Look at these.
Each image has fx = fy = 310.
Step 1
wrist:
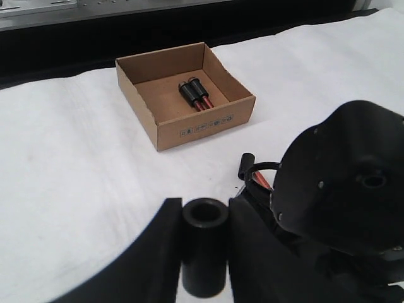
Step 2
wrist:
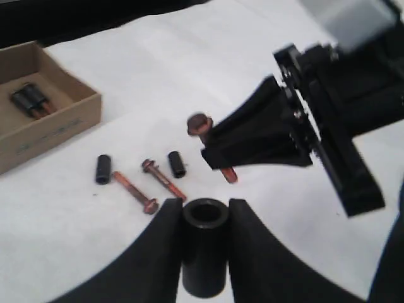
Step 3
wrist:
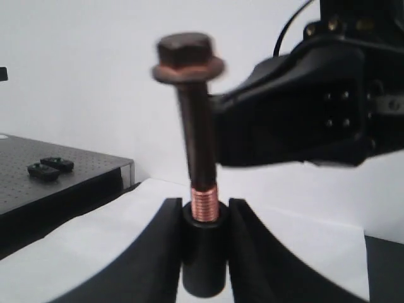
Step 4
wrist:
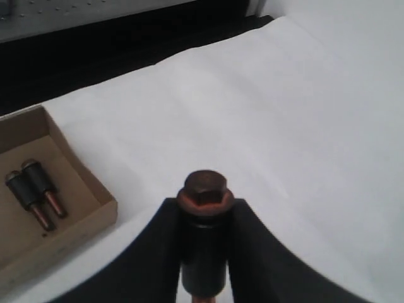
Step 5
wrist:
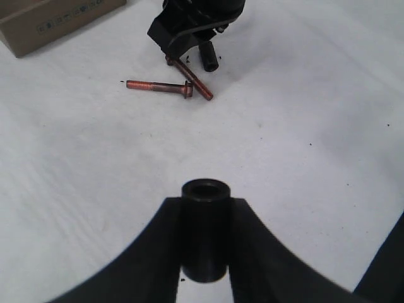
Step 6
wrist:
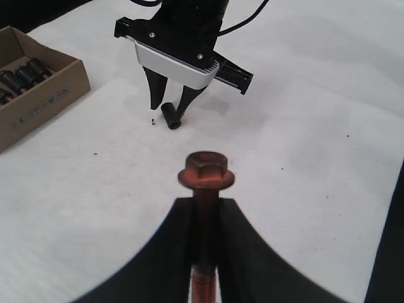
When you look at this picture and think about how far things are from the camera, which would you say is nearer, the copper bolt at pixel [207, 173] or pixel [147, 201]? copper bolt at pixel [207, 173]
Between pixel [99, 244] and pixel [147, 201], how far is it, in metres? 0.063
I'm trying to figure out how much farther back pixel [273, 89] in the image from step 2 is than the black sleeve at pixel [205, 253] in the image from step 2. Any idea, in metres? 0.126
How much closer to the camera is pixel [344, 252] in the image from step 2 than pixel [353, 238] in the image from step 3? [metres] 0.280
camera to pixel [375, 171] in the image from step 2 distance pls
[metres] 0.490
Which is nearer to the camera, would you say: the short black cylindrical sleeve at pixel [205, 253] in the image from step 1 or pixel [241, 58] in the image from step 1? short black cylindrical sleeve at pixel [205, 253] in the image from step 1
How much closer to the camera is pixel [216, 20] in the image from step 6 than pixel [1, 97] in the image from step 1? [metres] 0.173
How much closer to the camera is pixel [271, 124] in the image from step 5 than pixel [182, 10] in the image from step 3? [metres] 0.399
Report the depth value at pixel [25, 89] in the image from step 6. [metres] 0.418
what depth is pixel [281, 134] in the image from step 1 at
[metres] 0.465
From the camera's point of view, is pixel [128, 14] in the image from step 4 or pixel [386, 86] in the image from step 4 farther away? pixel [386, 86] in the image from step 4
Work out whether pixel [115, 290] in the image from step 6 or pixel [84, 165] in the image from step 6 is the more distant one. pixel [84, 165] in the image from step 6
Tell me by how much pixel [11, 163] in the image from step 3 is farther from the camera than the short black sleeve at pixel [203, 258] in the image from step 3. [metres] 0.747
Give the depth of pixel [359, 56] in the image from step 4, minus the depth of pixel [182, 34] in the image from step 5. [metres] 0.330
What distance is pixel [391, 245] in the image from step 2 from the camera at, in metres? 0.398
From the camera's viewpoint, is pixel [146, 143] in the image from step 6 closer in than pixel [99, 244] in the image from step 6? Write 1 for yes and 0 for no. 0
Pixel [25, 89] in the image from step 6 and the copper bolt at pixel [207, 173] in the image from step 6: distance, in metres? 0.402
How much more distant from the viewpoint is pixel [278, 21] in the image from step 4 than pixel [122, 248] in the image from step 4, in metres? 0.364
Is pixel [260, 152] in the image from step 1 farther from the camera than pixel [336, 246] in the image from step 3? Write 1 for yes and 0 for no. 0
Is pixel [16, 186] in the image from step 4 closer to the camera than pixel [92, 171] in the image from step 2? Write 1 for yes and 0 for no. 1
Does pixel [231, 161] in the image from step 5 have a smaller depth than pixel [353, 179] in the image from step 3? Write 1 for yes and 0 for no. 1
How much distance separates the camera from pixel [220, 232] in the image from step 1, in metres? 0.101
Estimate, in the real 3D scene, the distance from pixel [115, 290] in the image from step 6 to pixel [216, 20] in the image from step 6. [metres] 0.253
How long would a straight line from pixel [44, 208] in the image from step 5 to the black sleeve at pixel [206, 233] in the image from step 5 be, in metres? 0.232
